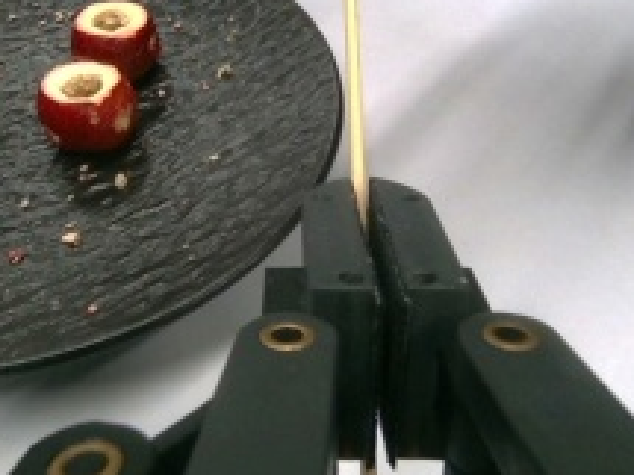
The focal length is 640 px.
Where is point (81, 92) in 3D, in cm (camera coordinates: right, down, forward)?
(-7.8, -4.8, 20.6)

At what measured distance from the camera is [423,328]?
0.071 m

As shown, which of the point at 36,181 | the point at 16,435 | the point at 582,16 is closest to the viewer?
the point at 16,435

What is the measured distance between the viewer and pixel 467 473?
0.231 ft

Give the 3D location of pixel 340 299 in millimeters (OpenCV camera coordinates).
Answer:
(3, 7, 74)

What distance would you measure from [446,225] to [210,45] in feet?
0.369

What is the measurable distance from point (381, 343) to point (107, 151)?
156mm

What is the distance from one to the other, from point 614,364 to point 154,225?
0.448 ft

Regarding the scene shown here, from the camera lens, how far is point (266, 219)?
18.1 centimetres

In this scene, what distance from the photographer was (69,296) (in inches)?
6.47

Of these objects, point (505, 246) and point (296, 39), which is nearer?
point (505, 246)

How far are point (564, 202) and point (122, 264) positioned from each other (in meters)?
0.148

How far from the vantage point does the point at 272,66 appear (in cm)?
22.9

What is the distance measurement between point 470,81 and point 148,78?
0.128 m

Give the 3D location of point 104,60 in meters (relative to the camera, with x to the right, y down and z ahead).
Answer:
(-0.074, -0.062, 0.218)

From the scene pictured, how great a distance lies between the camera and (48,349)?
14.8cm

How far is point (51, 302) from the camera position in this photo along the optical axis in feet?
0.532

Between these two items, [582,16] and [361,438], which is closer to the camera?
[361,438]

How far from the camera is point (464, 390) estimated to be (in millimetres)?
65

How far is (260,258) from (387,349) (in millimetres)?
96

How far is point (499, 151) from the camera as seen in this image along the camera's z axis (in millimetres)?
235

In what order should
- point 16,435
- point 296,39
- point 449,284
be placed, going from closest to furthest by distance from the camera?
point 449,284 → point 16,435 → point 296,39

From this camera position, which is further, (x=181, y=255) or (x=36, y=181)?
(x=36, y=181)
